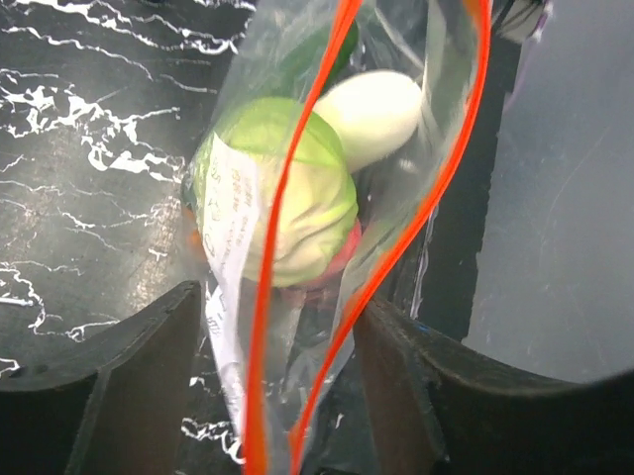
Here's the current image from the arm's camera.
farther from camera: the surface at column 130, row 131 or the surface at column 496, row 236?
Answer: surface at column 496, row 236
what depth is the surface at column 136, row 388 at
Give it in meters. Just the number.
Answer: 0.082
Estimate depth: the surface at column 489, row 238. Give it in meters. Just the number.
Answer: 0.423
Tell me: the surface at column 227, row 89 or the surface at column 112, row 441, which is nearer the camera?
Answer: surface at column 112, row 441
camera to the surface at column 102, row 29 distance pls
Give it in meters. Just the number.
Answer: 0.380
